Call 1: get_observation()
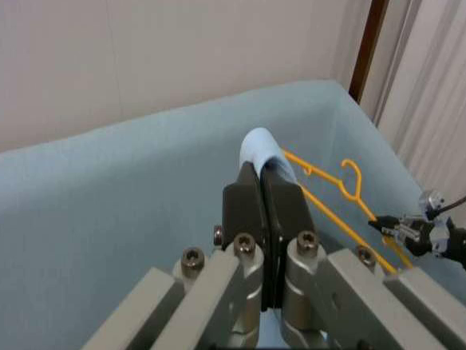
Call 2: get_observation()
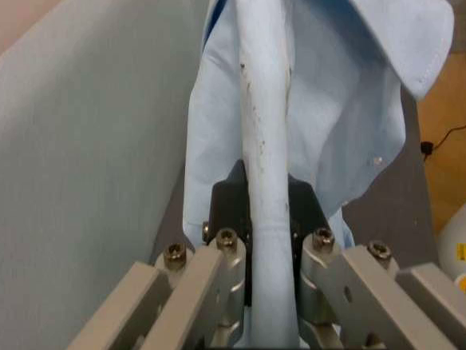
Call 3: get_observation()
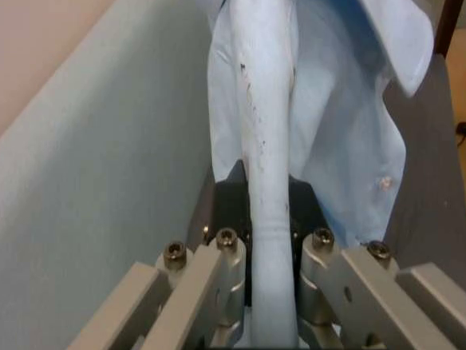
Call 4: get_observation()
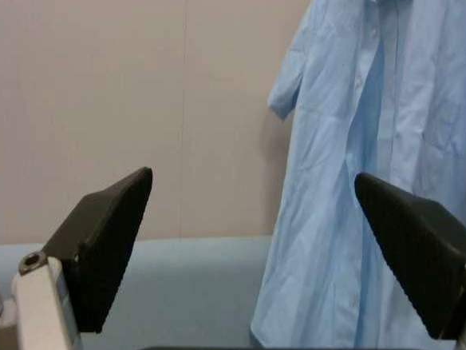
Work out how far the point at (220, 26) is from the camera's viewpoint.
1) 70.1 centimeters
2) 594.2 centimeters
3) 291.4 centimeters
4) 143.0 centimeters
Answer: 1
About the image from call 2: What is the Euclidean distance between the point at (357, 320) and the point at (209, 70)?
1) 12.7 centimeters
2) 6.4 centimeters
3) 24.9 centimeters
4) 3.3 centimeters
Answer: 1
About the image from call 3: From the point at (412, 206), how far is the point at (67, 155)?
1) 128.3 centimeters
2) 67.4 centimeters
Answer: 2
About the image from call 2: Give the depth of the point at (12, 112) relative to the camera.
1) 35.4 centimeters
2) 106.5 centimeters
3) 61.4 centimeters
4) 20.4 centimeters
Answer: 1
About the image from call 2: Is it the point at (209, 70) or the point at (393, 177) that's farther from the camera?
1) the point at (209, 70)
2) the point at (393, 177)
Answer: 2
